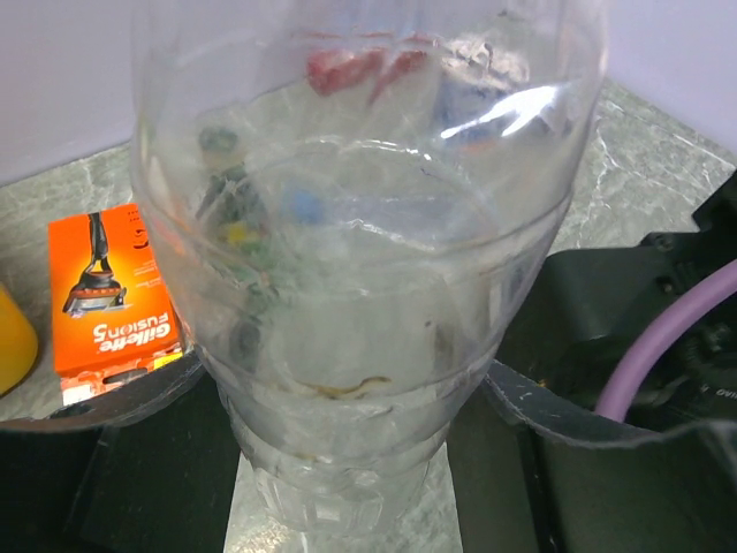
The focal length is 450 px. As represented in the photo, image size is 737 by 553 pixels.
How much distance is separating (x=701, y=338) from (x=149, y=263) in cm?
43.6

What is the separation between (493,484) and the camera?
8.4 cm

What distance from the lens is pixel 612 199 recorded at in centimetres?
57.4

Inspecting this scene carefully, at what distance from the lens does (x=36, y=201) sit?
0.501 m

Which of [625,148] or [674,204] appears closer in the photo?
[674,204]

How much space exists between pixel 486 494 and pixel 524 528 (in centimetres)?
1.8

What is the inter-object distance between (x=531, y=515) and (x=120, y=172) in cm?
59.1

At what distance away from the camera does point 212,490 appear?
0.348ft

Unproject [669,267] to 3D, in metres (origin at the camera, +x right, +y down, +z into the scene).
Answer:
(0.111, -0.004, 0.164)

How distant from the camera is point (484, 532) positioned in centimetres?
9.1

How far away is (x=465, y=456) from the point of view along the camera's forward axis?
0.352 ft

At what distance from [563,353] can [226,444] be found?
10.7 cm

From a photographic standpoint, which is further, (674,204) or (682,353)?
(674,204)

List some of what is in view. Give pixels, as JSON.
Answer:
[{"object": "bottle", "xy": [358, 265]}]

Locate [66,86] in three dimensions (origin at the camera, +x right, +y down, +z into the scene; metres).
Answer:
(-0.335, -0.214, 0.496)

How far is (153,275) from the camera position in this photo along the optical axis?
16.94 inches

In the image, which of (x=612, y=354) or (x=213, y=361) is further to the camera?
(x=612, y=354)

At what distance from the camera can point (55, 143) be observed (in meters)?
0.531
